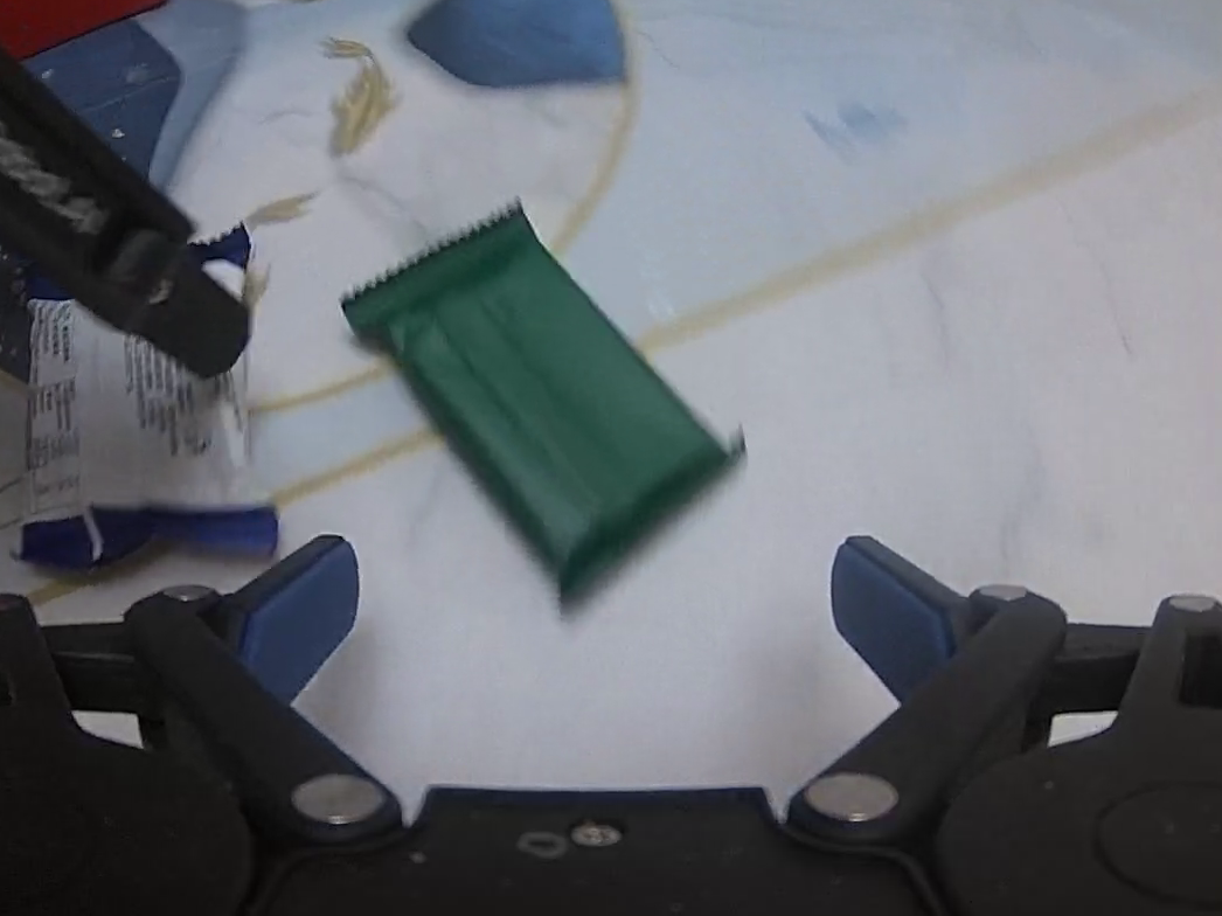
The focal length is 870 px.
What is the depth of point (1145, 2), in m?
0.34
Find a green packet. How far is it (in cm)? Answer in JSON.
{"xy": [588, 449], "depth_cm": 19.1}
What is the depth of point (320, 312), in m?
0.21
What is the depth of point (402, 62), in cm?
25.6
